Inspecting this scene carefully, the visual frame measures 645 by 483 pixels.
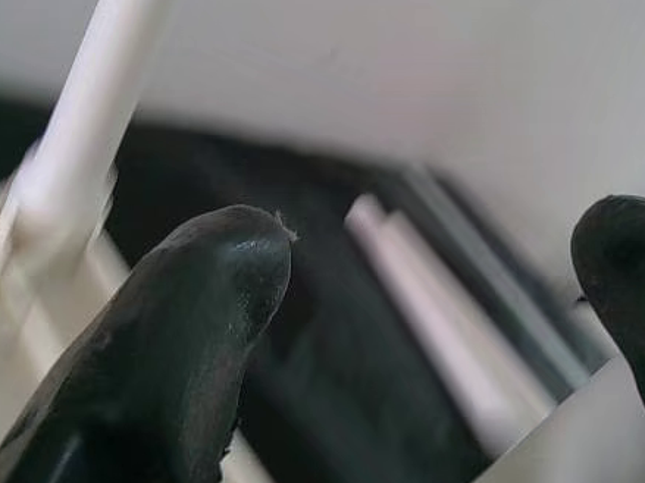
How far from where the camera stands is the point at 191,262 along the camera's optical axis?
0.245 feet

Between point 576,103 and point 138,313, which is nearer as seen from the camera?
point 138,313

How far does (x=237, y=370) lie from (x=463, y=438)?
0.401 meters

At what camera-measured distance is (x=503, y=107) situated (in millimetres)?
779

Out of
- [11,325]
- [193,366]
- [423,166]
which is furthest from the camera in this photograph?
[423,166]

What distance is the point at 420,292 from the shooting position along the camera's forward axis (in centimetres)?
54.9

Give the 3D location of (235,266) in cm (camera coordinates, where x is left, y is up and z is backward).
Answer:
(1.1, -0.3, -8.1)

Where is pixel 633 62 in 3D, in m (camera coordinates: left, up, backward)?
(-0.452, 0.260, -0.804)

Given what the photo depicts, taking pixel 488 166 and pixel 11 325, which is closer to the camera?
pixel 11 325

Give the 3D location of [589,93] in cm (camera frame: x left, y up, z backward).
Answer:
(-38.6, 21.4, -81.1)

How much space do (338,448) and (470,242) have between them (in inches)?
18.08

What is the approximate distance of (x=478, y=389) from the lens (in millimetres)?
478

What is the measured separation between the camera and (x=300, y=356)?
43.7 cm

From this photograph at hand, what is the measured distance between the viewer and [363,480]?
37.6cm

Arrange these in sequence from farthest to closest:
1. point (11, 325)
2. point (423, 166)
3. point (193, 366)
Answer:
point (423, 166)
point (11, 325)
point (193, 366)

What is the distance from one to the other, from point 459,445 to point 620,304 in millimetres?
387

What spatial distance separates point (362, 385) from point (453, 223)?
0.408 metres

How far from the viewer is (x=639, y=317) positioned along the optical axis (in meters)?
0.081

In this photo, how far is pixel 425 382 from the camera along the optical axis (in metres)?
0.478

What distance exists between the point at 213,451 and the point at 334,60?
0.546m

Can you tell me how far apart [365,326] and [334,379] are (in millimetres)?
77

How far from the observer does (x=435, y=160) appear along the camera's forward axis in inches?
31.42

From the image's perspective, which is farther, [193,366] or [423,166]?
[423,166]
